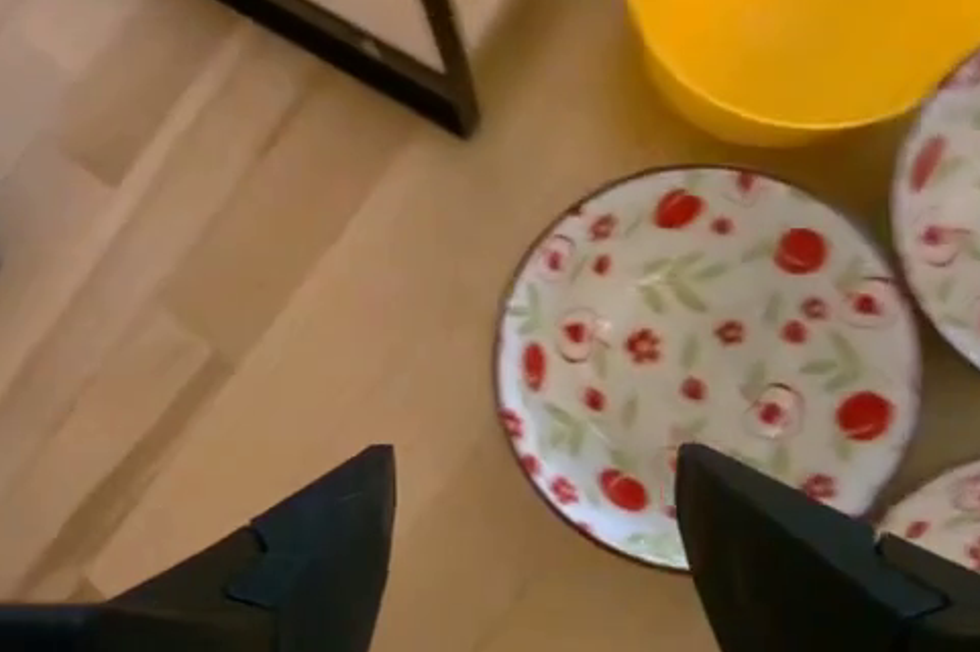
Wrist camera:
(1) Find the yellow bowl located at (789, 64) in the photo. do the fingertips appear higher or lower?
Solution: Lower.
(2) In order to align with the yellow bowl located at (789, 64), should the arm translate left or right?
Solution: Right.
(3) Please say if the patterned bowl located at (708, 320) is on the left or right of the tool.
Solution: Right.
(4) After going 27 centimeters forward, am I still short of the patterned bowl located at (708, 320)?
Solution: No.
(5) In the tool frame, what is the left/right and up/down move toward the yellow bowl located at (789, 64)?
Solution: 12.1 centimeters right, 7.6 centimeters up.
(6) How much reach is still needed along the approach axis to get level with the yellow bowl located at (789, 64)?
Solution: 18.5 centimeters.
